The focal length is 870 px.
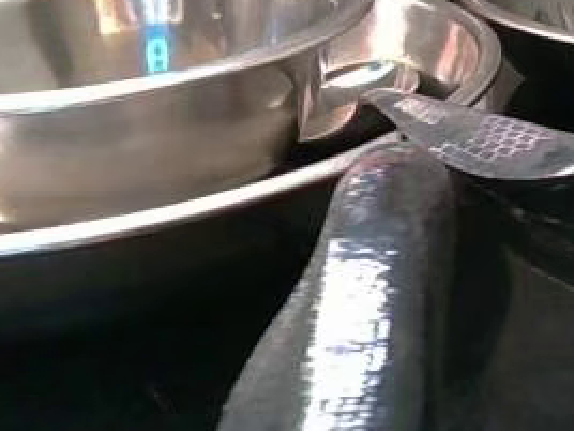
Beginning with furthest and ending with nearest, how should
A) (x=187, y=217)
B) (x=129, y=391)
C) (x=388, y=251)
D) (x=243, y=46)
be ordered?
(x=243, y=46), (x=129, y=391), (x=187, y=217), (x=388, y=251)

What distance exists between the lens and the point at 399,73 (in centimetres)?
20.6

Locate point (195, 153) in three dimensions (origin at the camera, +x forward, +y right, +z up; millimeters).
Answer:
(178, -18, 13)

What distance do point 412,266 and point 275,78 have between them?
4.05 inches

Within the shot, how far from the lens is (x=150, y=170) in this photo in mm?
178

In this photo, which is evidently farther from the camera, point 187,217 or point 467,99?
point 467,99

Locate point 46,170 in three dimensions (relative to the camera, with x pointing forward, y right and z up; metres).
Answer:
(0.176, -0.046, 0.009)

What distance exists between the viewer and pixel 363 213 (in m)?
0.08

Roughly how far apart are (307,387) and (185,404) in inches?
3.60

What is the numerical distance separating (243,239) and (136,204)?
0.05 metres

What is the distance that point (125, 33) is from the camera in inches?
9.68

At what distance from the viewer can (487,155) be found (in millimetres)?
103

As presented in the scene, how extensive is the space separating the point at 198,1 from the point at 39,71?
0.05 metres

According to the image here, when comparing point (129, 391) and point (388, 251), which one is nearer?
point (388, 251)

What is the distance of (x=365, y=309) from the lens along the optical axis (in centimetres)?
6.7

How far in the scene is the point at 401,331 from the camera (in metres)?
0.07

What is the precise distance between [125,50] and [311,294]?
18.8 cm

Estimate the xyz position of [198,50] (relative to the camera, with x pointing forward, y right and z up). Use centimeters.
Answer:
(24.0, -2.4, 4.6)

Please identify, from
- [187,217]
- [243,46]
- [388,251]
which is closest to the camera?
[388,251]

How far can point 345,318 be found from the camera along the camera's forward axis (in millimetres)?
66

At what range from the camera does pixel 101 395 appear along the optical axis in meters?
0.16
